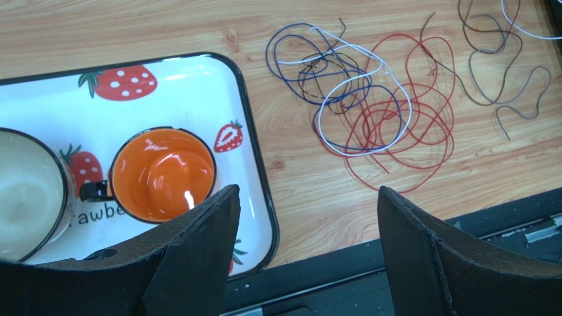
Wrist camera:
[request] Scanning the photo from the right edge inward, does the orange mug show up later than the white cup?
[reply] No.
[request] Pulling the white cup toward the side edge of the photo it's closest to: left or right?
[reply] Left.
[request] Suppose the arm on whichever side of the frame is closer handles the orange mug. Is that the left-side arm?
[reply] Yes.
